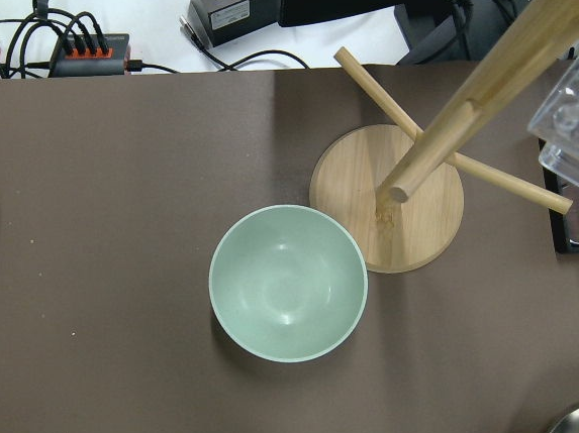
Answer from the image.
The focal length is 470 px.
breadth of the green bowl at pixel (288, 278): 134mm
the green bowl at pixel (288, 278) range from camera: 444mm
